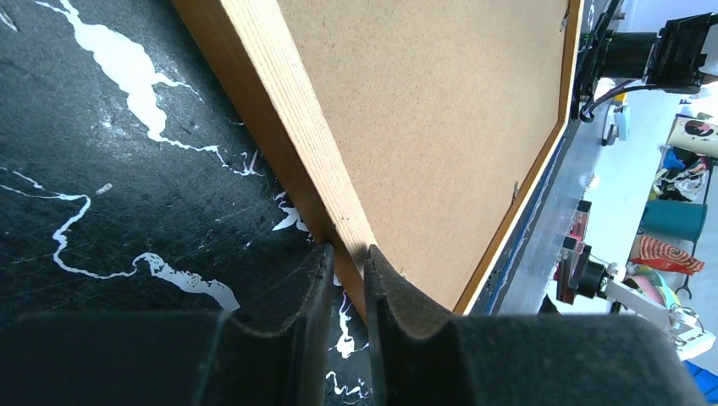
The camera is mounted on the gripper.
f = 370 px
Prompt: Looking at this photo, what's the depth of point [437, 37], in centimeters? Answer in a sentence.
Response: Along the camera's viewing axis, point [437, 37] is 17.4 centimeters out.

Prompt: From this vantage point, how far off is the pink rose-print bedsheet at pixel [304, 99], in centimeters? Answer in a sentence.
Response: No pink rose-print bedsheet in view, so I can't say.

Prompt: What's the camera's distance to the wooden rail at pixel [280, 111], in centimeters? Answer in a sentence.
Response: The wooden rail at pixel [280, 111] lies at roughly 9.9 centimeters from the camera.

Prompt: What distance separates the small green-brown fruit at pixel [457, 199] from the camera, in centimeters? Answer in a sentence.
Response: I don't see a small green-brown fruit.

